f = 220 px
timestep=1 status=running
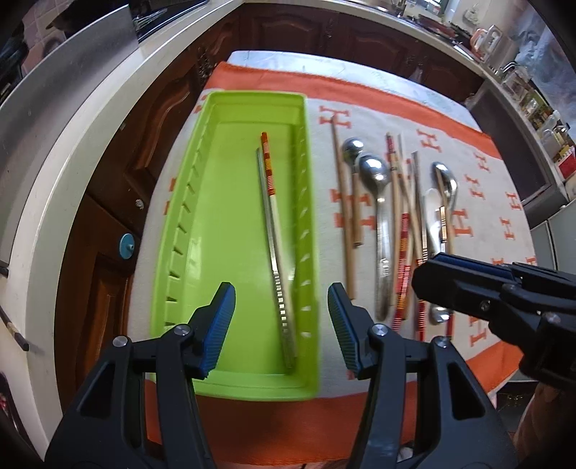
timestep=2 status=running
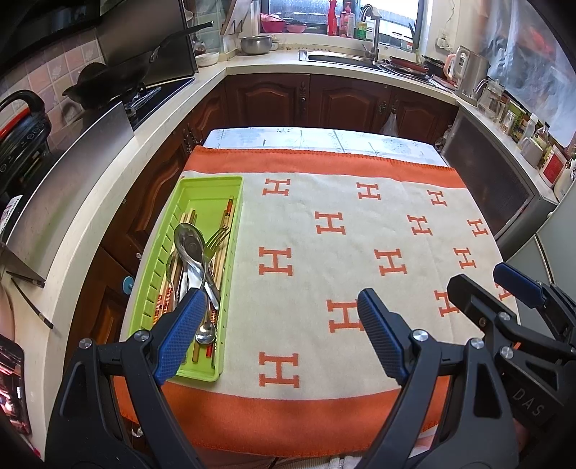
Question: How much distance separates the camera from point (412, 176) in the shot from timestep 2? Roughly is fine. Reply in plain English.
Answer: The z-distance from the camera to point (412, 176) in the shot from timestep 2 is 0.44 m.

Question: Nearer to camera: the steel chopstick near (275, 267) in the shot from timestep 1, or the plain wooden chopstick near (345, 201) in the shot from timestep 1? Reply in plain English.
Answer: Of the steel chopstick near (275, 267) in the shot from timestep 1 and the plain wooden chopstick near (345, 201) in the shot from timestep 1, the camera is closer to the steel chopstick.

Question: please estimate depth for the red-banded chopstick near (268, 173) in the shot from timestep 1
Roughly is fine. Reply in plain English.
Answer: The estimated depth of the red-banded chopstick near (268, 173) in the shot from timestep 1 from the camera is 0.23 m.

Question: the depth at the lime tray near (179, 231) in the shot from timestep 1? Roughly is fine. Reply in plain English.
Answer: The distance between the lens and the lime tray near (179, 231) in the shot from timestep 1 is 0.18 m.

